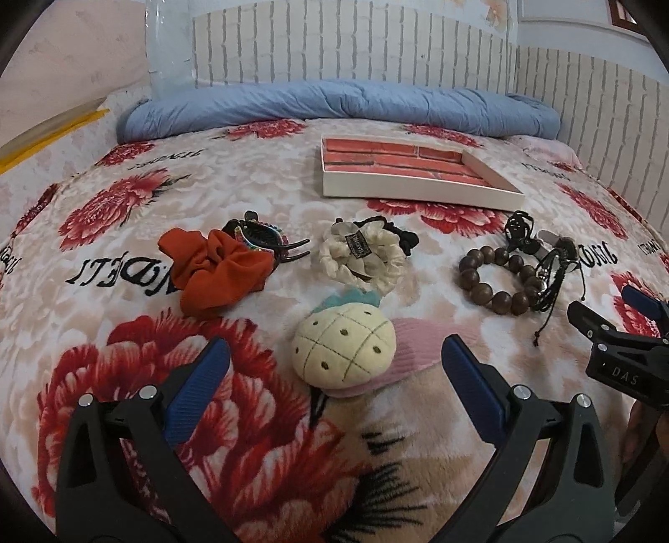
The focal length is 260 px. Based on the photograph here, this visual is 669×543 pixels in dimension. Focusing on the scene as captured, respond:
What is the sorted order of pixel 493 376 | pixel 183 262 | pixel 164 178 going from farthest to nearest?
1. pixel 164 178
2. pixel 183 262
3. pixel 493 376

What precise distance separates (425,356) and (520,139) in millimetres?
1141

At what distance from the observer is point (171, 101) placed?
721mm

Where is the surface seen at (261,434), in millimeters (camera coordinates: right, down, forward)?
(-40, 92, 115)

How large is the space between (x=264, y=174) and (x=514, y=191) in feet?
1.394

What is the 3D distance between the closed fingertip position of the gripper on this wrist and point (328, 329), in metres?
0.008

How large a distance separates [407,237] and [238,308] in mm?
169

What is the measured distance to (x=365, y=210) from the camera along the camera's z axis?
31.5 centimetres

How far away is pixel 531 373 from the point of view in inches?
5.43

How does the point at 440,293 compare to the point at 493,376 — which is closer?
the point at 493,376

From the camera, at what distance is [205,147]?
56.4cm

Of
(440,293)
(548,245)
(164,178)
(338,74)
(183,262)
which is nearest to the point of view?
(183,262)

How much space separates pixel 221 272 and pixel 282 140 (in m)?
0.507

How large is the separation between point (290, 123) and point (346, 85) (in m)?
0.299

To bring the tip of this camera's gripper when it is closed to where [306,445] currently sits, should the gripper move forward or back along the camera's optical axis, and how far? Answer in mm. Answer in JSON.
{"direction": "back", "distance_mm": 18}

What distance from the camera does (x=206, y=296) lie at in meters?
0.154

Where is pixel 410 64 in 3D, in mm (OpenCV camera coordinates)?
(398, -1053, 1001)

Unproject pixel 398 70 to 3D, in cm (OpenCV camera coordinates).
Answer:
(33.3, -101.5, 102.7)

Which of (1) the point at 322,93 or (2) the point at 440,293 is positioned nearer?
(2) the point at 440,293

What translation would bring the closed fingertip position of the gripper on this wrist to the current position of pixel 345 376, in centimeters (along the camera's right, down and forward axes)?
(0.6, 2.1, -0.7)

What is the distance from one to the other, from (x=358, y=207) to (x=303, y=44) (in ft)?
3.867

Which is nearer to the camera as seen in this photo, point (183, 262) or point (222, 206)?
point (183, 262)

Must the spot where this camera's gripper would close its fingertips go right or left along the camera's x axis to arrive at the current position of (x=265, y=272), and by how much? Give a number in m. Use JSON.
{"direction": "left", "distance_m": 0.049}

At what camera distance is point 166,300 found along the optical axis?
190 mm

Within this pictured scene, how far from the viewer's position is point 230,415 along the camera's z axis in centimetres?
12.1

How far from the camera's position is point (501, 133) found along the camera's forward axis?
2.712ft

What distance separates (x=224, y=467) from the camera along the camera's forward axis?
96 mm
